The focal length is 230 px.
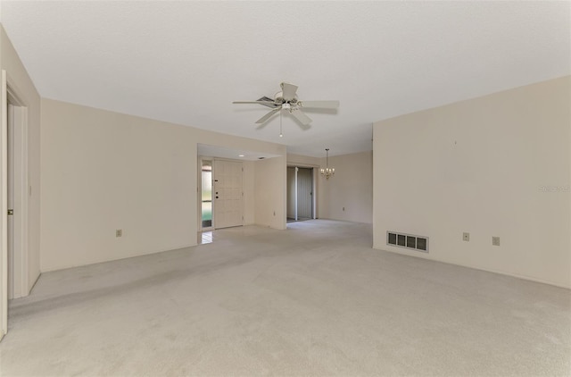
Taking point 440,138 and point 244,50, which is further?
point 440,138

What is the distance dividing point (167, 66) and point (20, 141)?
71.5 inches

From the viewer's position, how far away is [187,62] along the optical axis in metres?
2.33

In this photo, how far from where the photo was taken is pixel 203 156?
21.4 ft

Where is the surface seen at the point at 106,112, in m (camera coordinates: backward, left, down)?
(-3.71, 2.83, -1.21)

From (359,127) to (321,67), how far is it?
8.73ft

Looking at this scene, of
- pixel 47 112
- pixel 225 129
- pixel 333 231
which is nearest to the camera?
pixel 47 112

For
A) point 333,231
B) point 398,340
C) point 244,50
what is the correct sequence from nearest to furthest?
point 398,340 → point 244,50 → point 333,231

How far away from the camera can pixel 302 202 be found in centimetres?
964

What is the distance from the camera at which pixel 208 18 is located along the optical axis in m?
1.73

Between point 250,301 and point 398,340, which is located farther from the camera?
point 250,301

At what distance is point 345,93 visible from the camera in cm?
305

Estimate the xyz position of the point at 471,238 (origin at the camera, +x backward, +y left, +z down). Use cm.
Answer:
(-342, -272, 72)

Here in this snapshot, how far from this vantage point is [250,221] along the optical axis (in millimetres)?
7691

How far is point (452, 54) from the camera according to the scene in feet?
7.23

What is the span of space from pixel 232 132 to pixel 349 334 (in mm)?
4394

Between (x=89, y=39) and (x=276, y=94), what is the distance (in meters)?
1.80

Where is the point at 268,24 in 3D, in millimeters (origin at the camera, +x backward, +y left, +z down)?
(-1792, 133, -1252)

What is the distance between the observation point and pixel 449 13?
170 cm

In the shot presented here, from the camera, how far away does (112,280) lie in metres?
2.96

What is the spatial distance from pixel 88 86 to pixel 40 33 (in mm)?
1047

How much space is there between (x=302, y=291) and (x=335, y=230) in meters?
4.03

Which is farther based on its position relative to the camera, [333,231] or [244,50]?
[333,231]
